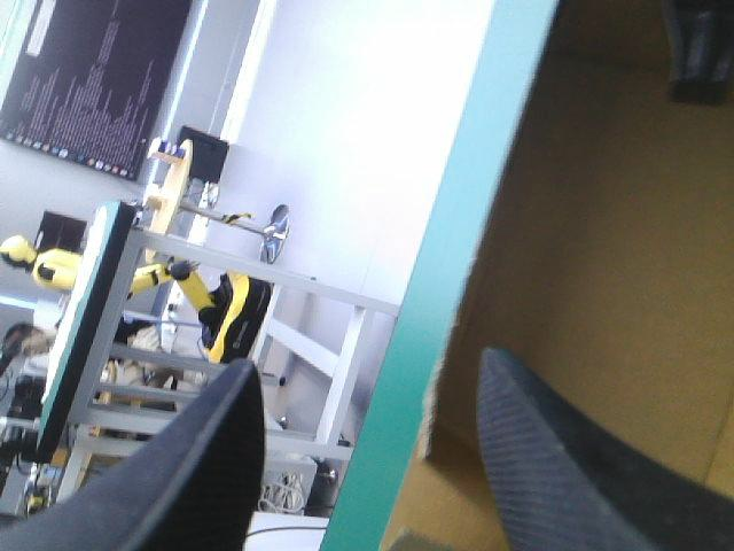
| the spot at pixel (665, 479) camera range | 0.07 m |
| nearest pick (the spot at pixel (520, 482), the spot at pixel (17, 25)) | the spot at pixel (520, 482) |
| the spot at pixel (159, 303) camera range | 5.21 m |
| the spot at pixel (255, 29) depth (from camera) | 5.33 m |
